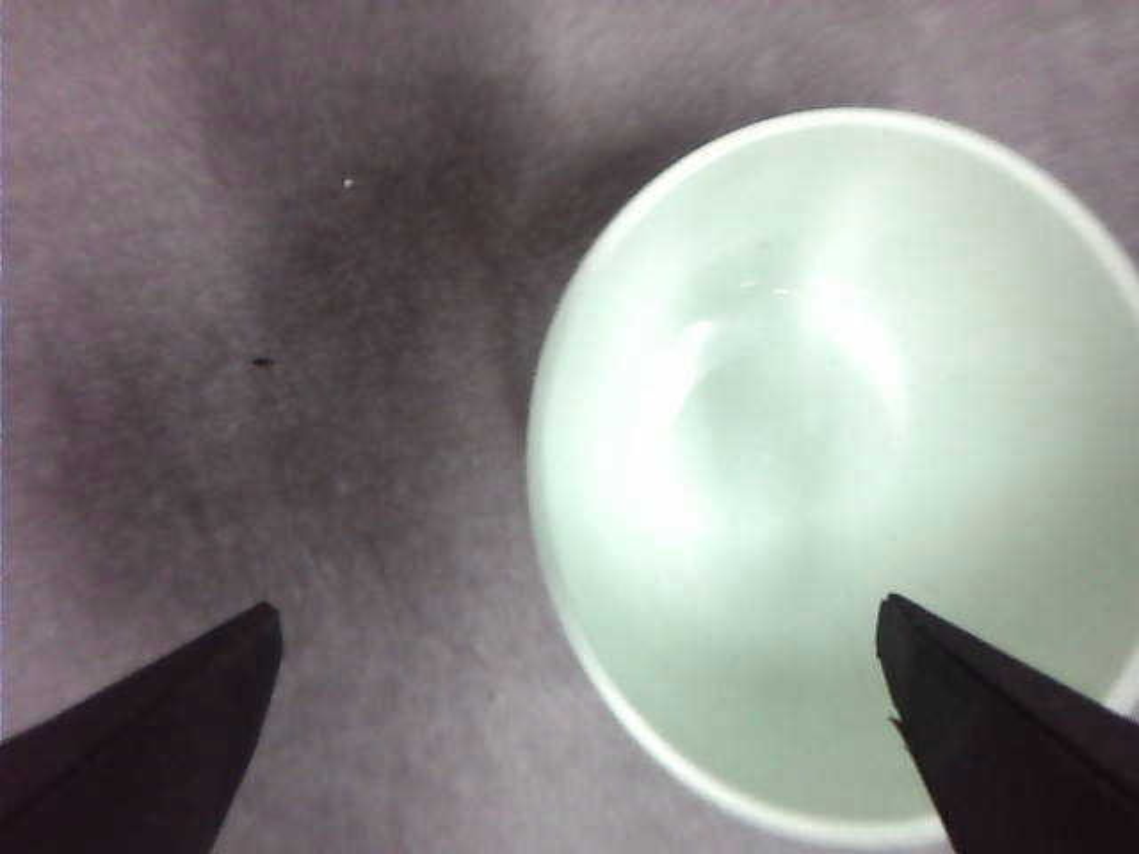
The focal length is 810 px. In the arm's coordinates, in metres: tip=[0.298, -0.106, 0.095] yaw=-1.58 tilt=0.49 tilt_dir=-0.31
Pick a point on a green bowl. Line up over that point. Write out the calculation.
Green bowl: at (839, 463)
Going straight down, the gripper lands at: (566, 604)
Offset right in the image ~ 0.079 m
Offset up in the image ~ 0.029 m
Image right, in the arm's axes = (cos(yaw), sin(yaw)) = (cos(-1.58), sin(-1.58)) = (-0.009, -1.000)
Image up, in the arm's axes = (-sin(yaw), cos(yaw)) = (1.000, -0.009)
Move = offset right * image right + offset up * image up = 0.079 * (-0.009, -1.000) + 0.029 * (1.000, -0.009) = (0.028, -0.079) m
Goal = tip + move = (0.298, -0.106) + (0.028, -0.079) = (0.326, -0.185) m
Length of the move = sqrt(0.028**2 + (-0.079)**2) = 0.084 m
Lined up to begin with (within 0.02 m)? 0.084 >= 0.02, so no
